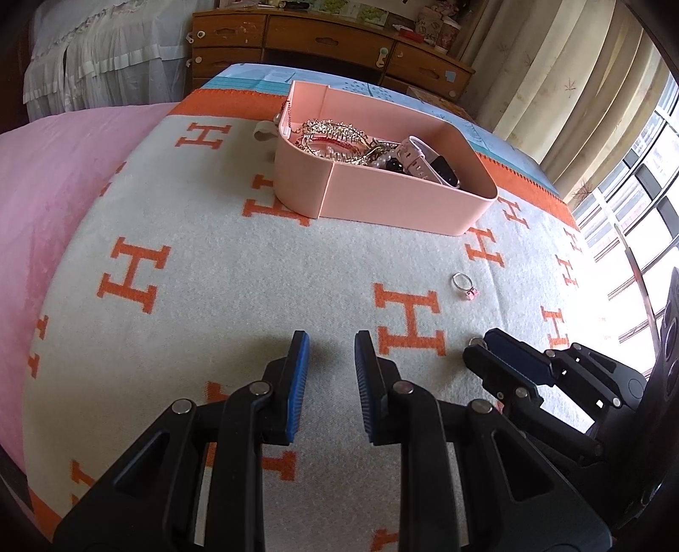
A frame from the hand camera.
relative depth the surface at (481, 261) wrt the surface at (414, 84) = -64.1 centimetres
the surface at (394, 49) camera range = 72.2 centimetres
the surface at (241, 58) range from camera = 78.4 centimetres
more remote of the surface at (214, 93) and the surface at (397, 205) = the surface at (214, 93)
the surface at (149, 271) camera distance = 12.9 centimetres
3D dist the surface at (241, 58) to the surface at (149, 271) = 112.6 centimetres
